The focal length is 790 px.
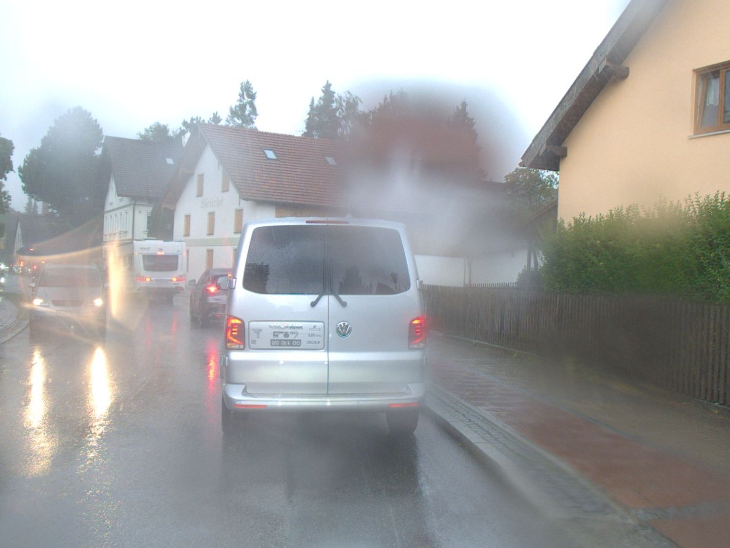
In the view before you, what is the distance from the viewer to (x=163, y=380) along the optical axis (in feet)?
20.6

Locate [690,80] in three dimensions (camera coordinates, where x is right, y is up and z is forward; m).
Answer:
(6.09, 3.45, 14.89)

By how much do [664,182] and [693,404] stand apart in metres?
7.61

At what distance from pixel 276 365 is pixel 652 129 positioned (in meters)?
11.6

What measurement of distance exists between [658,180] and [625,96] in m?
1.96

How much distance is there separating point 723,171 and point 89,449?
39.4ft

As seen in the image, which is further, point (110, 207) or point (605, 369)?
point (110, 207)

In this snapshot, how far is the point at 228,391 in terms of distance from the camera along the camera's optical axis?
640 centimetres

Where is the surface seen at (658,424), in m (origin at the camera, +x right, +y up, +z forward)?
(2.80, -1.37, 7.61)

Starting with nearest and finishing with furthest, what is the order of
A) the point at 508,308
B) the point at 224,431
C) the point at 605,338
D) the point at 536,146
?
1. the point at 224,431
2. the point at 605,338
3. the point at 508,308
4. the point at 536,146

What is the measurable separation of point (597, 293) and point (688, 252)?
229 cm

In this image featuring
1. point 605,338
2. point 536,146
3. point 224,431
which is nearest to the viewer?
point 224,431

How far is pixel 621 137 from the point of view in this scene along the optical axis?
16.4 m

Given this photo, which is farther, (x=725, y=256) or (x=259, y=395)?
(x=725, y=256)

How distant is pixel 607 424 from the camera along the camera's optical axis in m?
7.38

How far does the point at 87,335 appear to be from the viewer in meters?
19.3

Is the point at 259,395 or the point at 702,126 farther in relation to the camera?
the point at 702,126

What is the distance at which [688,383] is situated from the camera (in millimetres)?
9153

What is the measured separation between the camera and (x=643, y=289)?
33.9ft

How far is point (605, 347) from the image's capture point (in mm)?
10899

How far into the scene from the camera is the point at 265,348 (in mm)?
6619

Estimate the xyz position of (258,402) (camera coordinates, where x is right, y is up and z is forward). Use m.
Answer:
(-0.88, -1.01, 6.47)

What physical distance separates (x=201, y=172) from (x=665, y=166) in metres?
36.0
